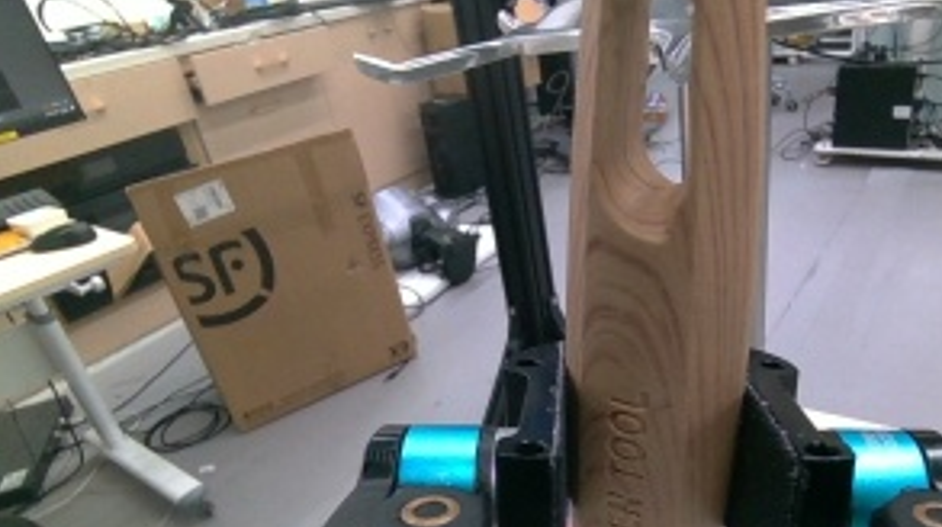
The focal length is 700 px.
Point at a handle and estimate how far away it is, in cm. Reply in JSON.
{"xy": [663, 232], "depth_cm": 8.4}
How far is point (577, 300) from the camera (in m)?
0.091
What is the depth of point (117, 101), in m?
2.137
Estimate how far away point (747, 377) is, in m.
0.095
